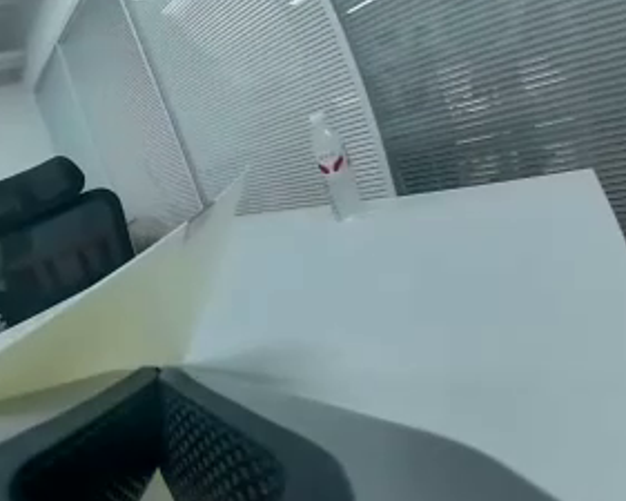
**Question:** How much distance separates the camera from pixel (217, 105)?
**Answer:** 144.8 cm from the camera.

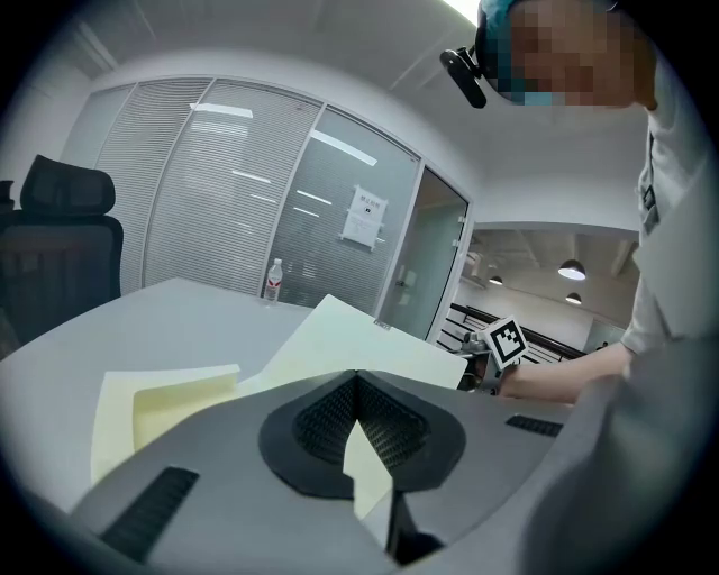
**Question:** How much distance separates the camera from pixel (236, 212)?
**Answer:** 100.2 cm from the camera.

